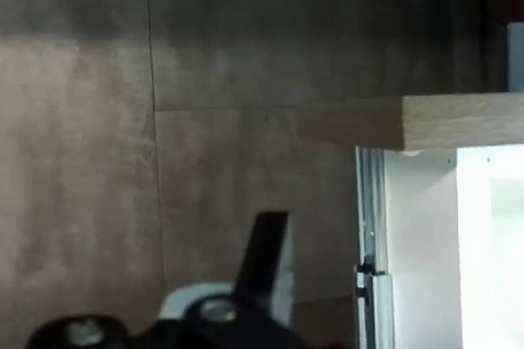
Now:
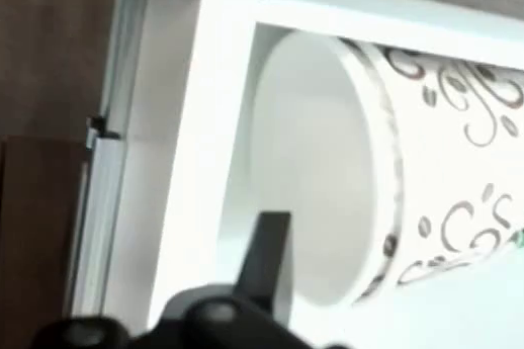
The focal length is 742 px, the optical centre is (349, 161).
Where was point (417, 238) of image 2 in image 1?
out of view
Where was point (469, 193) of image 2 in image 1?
out of view
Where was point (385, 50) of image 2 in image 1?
out of view
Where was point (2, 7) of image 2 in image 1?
[168, 210]
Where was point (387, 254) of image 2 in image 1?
out of view
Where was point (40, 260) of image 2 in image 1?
out of view
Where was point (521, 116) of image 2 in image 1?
out of view
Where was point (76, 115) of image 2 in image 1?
hidden
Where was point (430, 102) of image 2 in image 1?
out of view
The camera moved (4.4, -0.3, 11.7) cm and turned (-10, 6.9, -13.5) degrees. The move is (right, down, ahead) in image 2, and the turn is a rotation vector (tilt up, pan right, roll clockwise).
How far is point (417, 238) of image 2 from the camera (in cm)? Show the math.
In image 1: out of view, so can't triangulate
Estimated depth ≈ 20.7 cm
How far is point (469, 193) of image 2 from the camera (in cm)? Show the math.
In image 1: out of view, so can't triangulate
Estimated depth ≈ 21.4 cm
